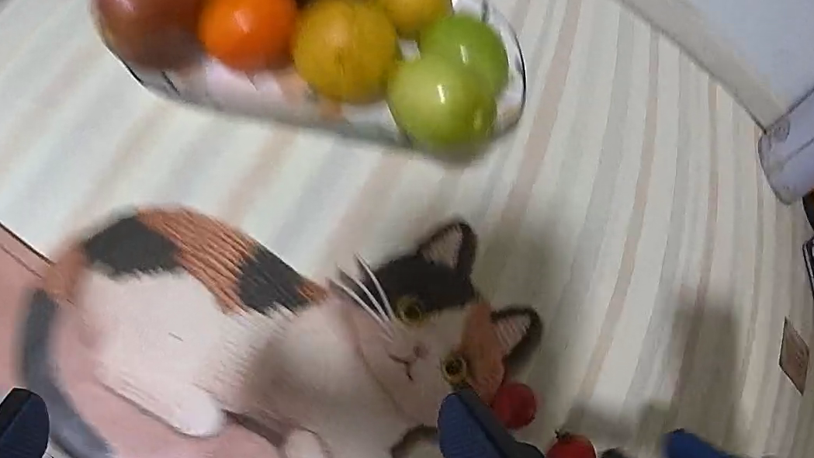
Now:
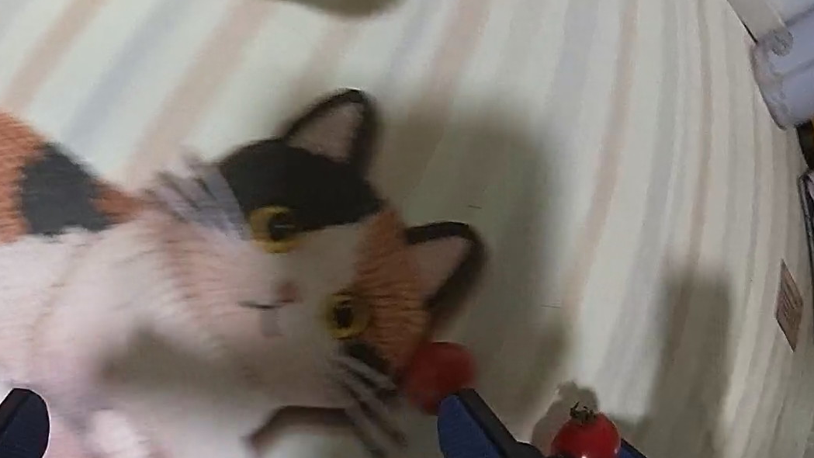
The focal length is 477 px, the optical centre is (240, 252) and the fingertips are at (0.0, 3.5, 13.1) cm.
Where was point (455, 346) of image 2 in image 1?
[523, 387]
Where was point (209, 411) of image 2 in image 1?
[366, 430]
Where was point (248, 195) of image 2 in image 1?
[394, 290]
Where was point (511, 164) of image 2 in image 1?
[560, 265]
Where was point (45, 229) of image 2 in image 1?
[260, 305]
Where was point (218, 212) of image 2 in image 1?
[376, 299]
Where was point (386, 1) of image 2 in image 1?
[479, 153]
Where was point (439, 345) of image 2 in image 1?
[512, 386]
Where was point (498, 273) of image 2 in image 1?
[550, 339]
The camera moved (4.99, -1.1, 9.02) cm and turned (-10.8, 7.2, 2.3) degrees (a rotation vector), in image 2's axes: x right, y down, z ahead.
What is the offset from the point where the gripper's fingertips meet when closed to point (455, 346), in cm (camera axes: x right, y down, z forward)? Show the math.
Same point in image 1: (523, 387)
Lens distortion: too large to triangulate
Depth by eye ≈ 15.3 cm
Right of the camera ≈ 7.5 cm
Down from the camera ≈ 3.3 cm
Offset = (right, down, depth) - fingertips = (7.5, 3.3, 15.3) - (0.0, 3.5, 13.1) = (7.5, -0.2, 2.2) cm
If I closed now, would that point be between the fingertips? no
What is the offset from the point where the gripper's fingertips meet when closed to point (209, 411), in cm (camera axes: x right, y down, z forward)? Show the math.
Same point in image 1: (366, 430)
Lens distortion: too large to triangulate
Depth by eye ≈ 16.0 cm
Right of the camera ≈ -1.1 cm
Down from the camera ≈ 5.6 cm
Offset = (right, down, depth) - fingertips = (-1.1, 5.6, 16.0) - (0.0, 3.5, 13.1) = (-1.1, 2.1, 2.9) cm
If I closed now, would that point be between the fingertips? no
